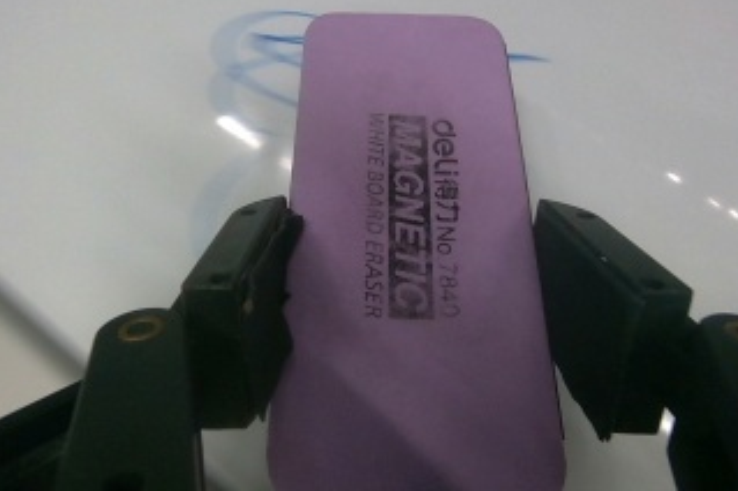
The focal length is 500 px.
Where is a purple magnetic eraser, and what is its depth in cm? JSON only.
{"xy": [417, 404], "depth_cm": 7.8}
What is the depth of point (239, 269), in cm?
7.0
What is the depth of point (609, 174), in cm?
14.2
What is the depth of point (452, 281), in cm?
8.6
